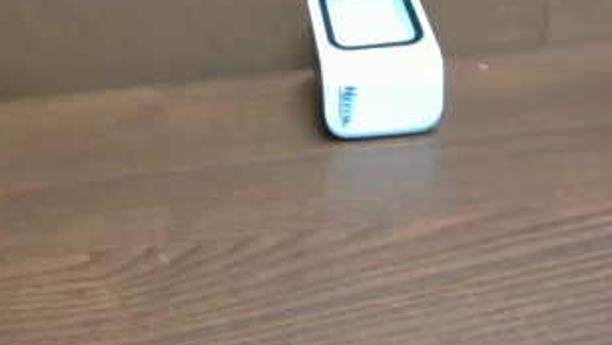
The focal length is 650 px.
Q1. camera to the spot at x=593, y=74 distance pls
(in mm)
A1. 588 mm.

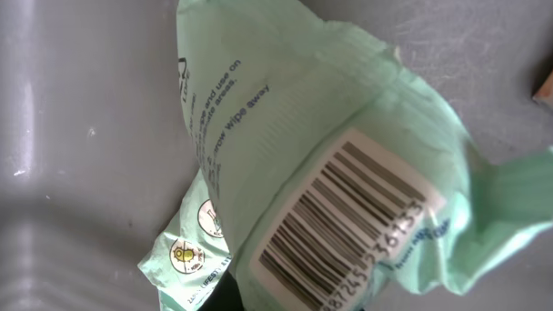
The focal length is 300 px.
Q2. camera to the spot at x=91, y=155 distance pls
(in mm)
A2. 119 mm.

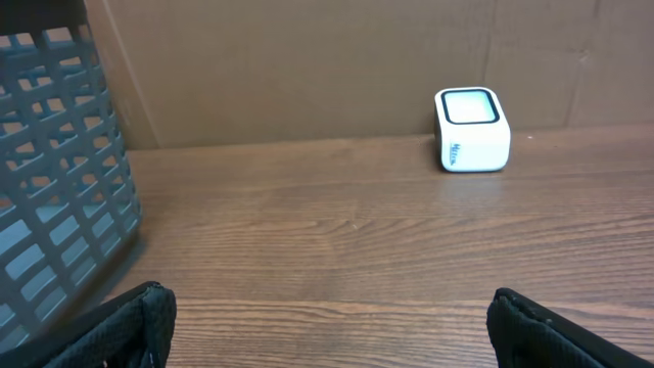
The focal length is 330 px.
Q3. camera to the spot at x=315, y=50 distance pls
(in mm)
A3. 558 mm.

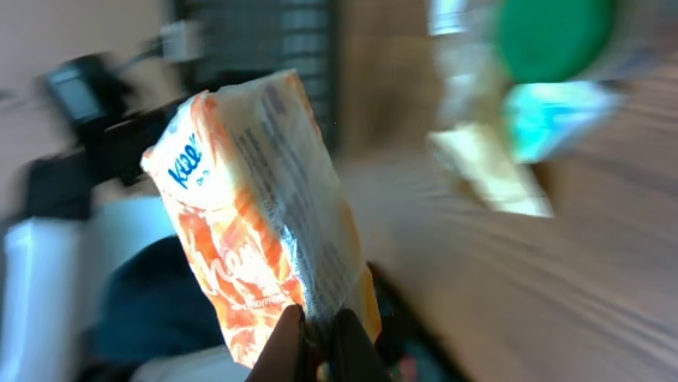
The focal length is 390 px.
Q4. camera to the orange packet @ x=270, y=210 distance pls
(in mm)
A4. 91 mm.

